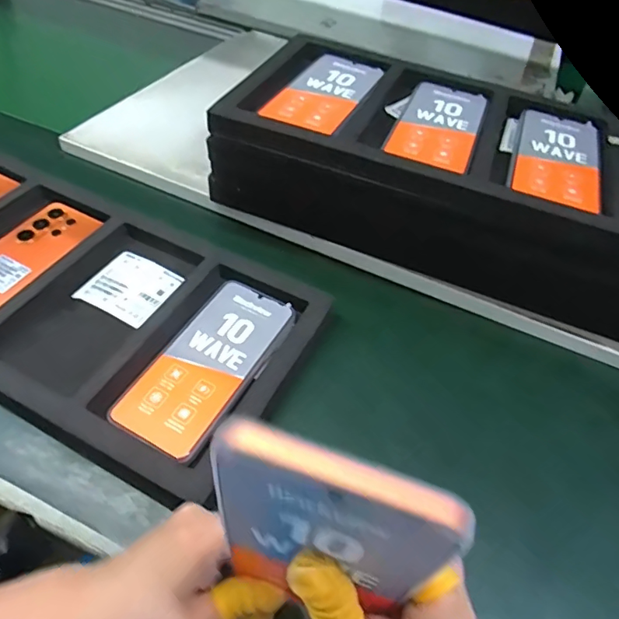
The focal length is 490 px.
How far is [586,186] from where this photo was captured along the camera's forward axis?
43.3 cm

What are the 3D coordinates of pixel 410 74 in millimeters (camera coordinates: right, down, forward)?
(109, -255, 531)

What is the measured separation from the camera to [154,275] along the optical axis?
1.599ft

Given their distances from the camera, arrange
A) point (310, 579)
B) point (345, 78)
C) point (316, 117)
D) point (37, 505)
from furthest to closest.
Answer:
1. point (345, 78)
2. point (316, 117)
3. point (37, 505)
4. point (310, 579)

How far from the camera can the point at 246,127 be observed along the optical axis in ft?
1.432

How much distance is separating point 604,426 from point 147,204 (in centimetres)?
55.3

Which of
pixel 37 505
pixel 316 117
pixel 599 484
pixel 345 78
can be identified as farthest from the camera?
pixel 345 78

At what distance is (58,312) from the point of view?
1.492 feet

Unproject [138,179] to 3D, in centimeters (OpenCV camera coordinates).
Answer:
(-20.8, -15.8, 59.4)

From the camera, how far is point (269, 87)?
48.5 centimetres

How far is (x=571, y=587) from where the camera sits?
34.7 centimetres

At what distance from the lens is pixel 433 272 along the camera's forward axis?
1.648 feet

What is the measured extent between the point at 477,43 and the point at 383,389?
0.871 metres

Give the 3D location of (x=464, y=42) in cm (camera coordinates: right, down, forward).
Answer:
(31.8, -54.7, 100.4)

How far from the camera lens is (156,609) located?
0.776ft

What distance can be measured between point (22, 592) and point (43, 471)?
13.0 cm

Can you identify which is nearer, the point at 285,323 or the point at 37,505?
the point at 37,505

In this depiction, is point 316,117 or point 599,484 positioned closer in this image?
point 599,484

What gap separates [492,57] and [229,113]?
0.746 metres

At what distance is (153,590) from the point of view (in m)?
0.236

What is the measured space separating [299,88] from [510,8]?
0.829 m

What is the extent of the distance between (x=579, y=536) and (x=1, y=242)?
1.885ft
